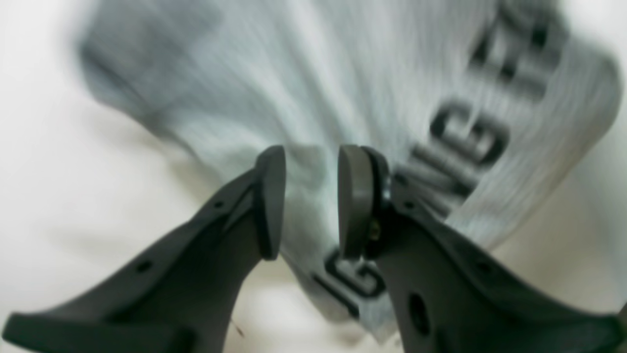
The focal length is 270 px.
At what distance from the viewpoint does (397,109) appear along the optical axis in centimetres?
16.8

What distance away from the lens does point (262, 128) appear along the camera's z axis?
6.97 inches

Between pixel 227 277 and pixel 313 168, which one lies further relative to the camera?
pixel 313 168

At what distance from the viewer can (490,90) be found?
0.529 feet

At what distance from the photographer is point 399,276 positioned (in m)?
0.083

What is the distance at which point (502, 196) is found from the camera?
0.162m

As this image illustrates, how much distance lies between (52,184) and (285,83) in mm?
195

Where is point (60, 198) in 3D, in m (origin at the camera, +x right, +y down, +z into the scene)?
(-0.195, 0.014, 0.198)

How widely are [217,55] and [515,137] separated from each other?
195 mm

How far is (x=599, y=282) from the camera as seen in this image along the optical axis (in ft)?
0.530

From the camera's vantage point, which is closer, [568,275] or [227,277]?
[227,277]

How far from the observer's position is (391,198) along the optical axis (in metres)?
0.086

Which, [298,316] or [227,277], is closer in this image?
[227,277]

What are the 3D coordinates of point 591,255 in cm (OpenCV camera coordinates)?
(16.9, 4.7, 16.2)

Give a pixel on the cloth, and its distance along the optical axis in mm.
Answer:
(294,73), 170 mm

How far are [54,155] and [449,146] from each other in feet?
0.931

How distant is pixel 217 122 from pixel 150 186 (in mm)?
67

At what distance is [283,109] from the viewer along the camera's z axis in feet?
0.570
